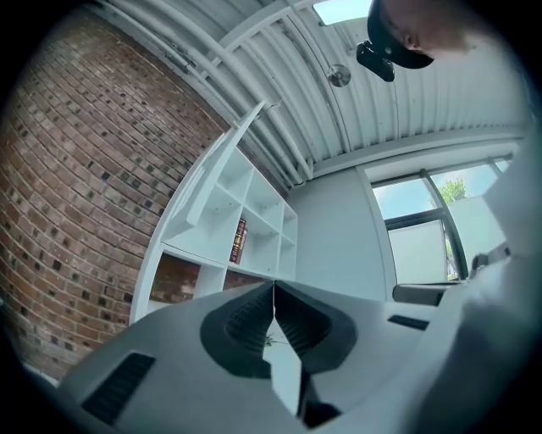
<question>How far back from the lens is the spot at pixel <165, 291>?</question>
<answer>0.484 metres</answer>
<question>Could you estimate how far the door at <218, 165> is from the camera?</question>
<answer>0.219 metres</answer>
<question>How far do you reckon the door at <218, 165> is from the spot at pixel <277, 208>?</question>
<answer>0.896 metres</answer>
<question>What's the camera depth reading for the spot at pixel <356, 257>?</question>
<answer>1.067 metres</answer>
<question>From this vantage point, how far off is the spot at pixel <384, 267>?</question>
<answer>0.868 metres</answer>
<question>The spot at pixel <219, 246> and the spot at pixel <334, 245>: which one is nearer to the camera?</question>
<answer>The spot at pixel <219, 246></answer>
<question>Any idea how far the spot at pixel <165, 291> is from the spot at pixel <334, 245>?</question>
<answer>1.427 metres</answer>
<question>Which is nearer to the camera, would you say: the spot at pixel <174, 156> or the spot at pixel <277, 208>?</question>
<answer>The spot at pixel <174, 156></answer>
